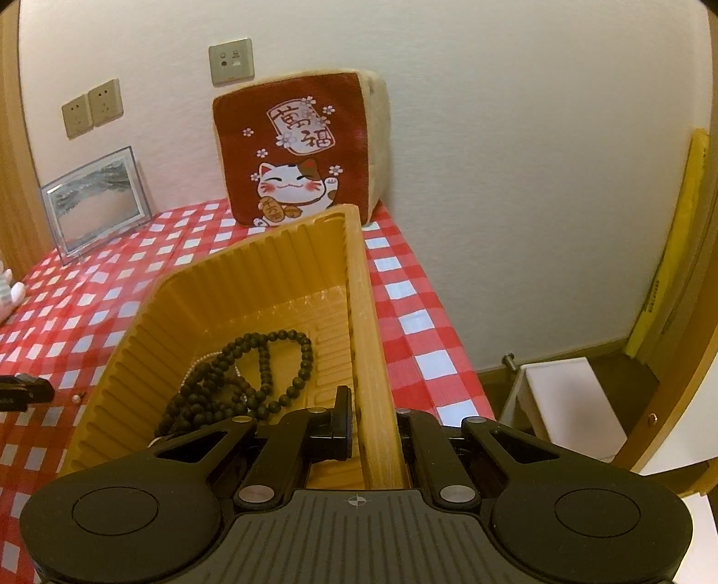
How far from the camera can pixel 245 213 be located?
0.524 m

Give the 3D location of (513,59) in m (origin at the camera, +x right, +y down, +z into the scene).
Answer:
(0.341, -0.522, 0.580)

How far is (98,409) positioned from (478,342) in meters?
1.019

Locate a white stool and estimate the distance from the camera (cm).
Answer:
(573,399), 72.3 cm

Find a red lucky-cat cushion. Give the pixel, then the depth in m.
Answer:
(303, 152), 0.455 m

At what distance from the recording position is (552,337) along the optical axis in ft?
3.503

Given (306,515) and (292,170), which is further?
(292,170)

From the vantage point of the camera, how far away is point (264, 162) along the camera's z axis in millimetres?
473

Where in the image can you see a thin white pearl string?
(189, 371)

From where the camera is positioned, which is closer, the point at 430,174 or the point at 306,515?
the point at 306,515

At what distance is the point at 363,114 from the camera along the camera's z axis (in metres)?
0.401

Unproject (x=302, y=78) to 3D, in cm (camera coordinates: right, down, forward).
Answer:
(-7.3, -28.2, 38.8)

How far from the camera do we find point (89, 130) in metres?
0.531

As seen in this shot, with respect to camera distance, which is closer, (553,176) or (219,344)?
(219,344)

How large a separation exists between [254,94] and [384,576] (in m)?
0.517

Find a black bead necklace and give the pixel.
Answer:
(248, 386)

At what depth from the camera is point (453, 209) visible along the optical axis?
0.778m

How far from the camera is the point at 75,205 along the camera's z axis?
1.636ft

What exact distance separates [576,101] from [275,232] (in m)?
0.823

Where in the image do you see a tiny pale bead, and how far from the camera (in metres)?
(77,398), 0.253 metres

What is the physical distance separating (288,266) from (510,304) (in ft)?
2.718

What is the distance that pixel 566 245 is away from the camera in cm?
86.7
